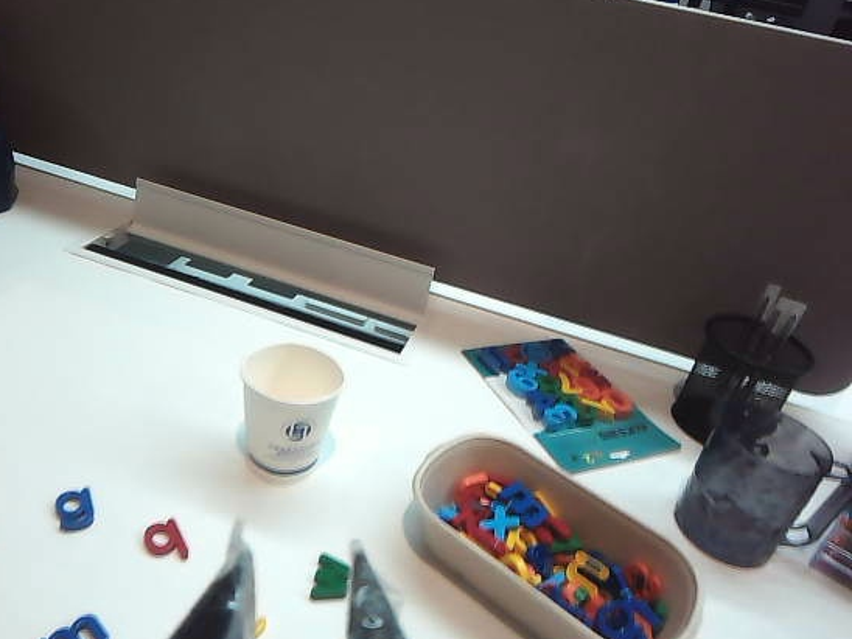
Does the cup located at 294,383 appear on the left or right relative to the tool tip? Answer in JSON.
Answer:
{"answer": "left"}
How far in front of the end effector tip, along its axis, is the cup located at 294,383? Use cm. Answer in JSON.
Answer:
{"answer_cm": 35.5}
